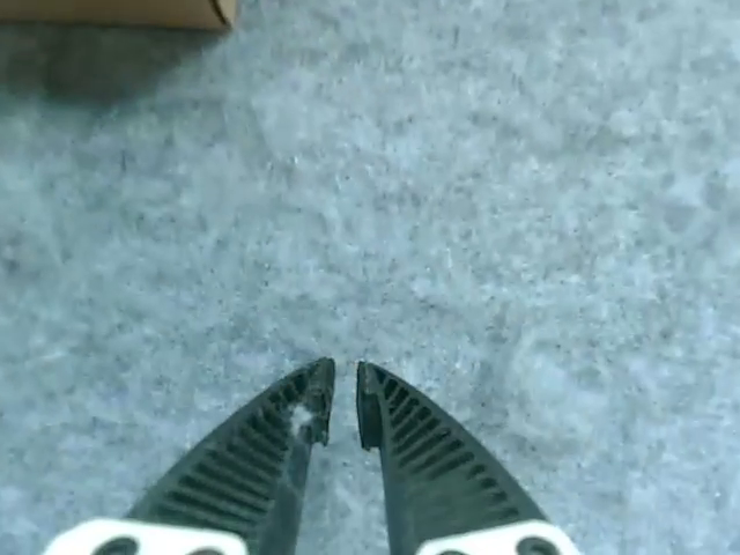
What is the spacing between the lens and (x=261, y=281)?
13.9 centimetres

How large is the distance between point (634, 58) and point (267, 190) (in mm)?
110

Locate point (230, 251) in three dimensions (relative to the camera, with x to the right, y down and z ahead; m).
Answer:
(-0.041, -0.007, 0.140)

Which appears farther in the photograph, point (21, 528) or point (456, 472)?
point (21, 528)

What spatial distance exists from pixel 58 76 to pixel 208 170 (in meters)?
0.05

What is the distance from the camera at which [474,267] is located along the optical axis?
14.0cm

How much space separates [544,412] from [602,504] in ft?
0.09

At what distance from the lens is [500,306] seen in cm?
13.8

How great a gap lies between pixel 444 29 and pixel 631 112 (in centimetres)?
5.8

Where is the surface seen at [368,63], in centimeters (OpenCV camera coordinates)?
(-0.4, -6.1, 14.8)

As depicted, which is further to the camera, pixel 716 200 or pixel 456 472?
pixel 716 200

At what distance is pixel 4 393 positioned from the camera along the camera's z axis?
0.14 m

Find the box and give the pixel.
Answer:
(115, 13)

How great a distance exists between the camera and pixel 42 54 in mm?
149

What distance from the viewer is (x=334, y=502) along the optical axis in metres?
0.13

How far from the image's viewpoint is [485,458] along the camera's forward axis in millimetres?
95

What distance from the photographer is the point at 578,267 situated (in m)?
0.14
